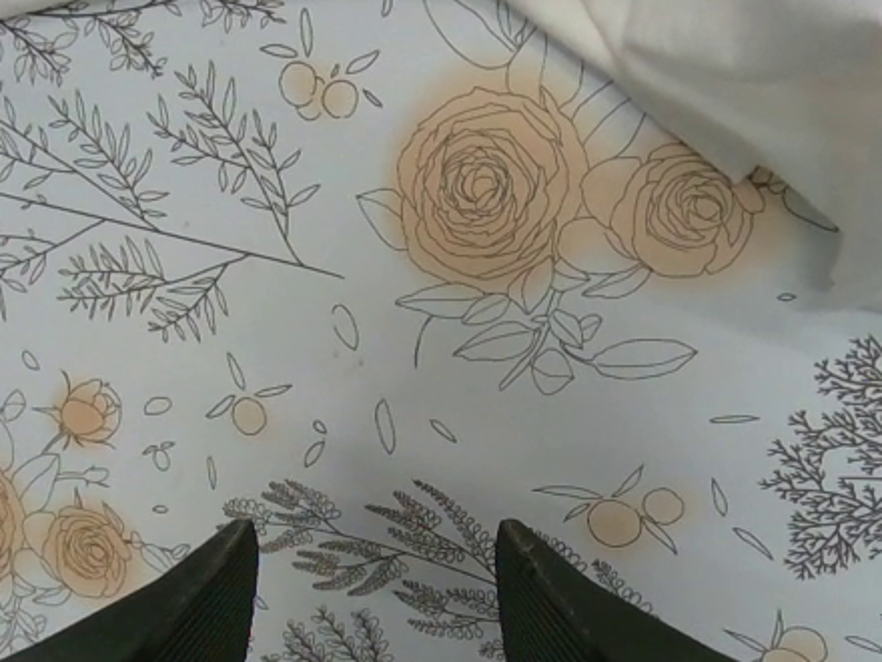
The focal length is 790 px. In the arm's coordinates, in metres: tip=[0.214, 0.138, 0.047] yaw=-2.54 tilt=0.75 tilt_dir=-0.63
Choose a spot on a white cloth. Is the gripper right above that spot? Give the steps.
White cloth: at (854, 71)
Spot straight below the gripper: (423, 492)
Offset right in the picture: about 0.069 m
Offset up in the picture: about 0.073 m
Picture right, in the arm's axes = (cos(yaw), sin(yaw)) = (cos(-2.54), sin(-2.54)) = (-0.824, -0.566)
Picture up, in the arm's axes = (-sin(yaw), cos(yaw)) = (0.566, -0.824)
Move = offset right * picture right + offset up * picture up = 0.069 * (-0.824, -0.566) + 0.073 * (0.566, -0.824) = (-0.016, -0.099) m
Goal = tip + move = (0.214, 0.138) + (-0.016, -0.099) = (0.198, 0.039) m
Distance to move = sqrt((-0.016)^2 + (-0.099)^2) = 0.100 m
Lined up (within 0.02 m)? 0.100 >= 0.02, so no
